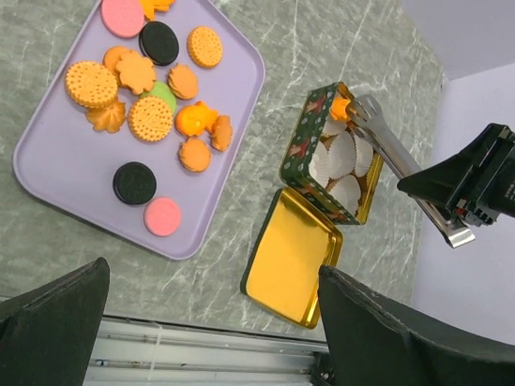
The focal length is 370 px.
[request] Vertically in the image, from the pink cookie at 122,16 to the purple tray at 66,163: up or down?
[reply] down
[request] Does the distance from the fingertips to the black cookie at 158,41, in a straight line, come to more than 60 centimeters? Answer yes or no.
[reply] no
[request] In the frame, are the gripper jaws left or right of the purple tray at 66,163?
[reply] right
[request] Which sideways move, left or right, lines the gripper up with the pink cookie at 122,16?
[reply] left
